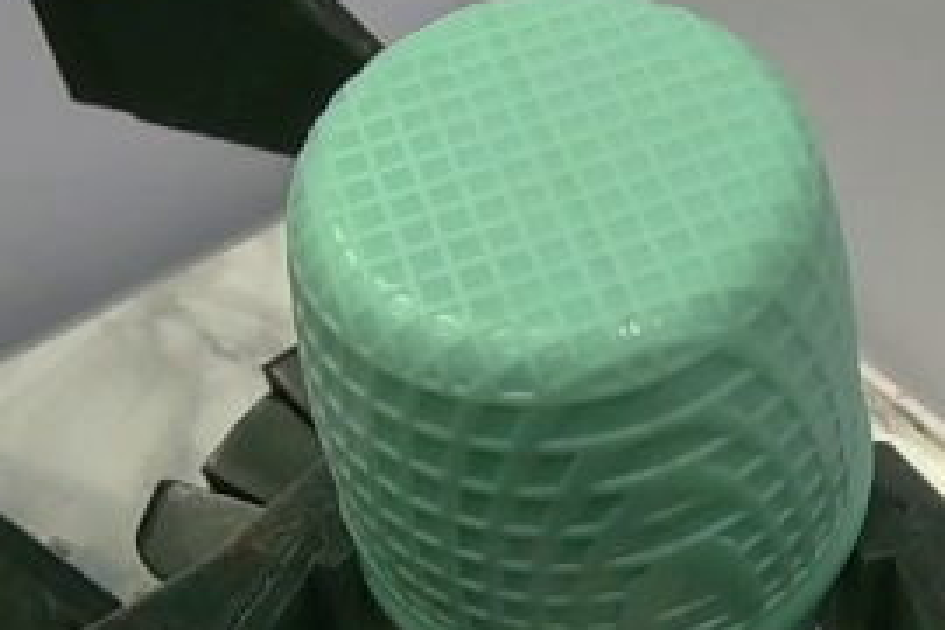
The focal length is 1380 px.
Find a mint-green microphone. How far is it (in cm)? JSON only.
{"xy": [575, 274], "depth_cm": 8.3}
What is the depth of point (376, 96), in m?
0.09
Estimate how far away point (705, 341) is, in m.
0.08
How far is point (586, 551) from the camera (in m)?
0.09
